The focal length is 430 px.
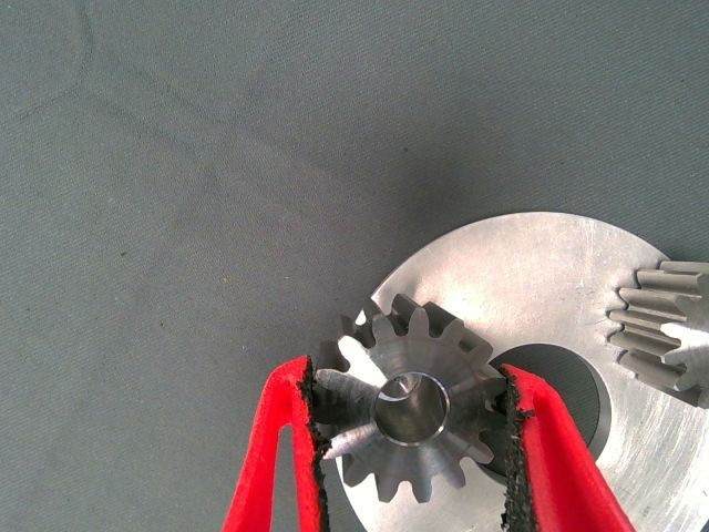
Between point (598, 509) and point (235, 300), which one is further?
point (235, 300)

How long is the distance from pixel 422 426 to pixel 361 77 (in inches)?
4.33

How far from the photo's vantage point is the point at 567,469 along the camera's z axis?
0.223ft

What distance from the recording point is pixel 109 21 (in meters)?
0.14

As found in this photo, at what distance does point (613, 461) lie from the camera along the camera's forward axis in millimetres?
143

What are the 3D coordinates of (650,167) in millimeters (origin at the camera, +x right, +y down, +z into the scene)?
(99, -35, 146)

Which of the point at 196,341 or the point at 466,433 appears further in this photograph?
the point at 196,341

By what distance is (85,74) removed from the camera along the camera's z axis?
0.457 ft

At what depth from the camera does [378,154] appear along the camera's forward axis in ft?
0.47

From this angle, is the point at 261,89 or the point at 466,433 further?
the point at 261,89

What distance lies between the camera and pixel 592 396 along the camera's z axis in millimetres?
148

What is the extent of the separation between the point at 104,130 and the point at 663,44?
189 millimetres

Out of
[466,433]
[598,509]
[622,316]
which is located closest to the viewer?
[598,509]

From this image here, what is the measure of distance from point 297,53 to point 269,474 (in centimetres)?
12.5

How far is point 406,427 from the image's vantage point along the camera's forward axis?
0.292ft

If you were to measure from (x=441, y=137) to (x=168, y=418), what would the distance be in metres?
0.13

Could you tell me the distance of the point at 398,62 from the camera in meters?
0.14

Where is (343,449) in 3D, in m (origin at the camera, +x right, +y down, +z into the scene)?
(-0.004, 0.037, 0.088)

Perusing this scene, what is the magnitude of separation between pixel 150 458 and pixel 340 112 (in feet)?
0.44

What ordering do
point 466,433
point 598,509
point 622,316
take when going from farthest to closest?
point 622,316, point 466,433, point 598,509

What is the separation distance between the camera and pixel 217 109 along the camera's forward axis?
14.1 centimetres

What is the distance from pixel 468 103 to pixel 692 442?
0.14 m

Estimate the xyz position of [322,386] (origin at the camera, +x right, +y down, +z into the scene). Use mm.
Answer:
(-8, 24, 88)
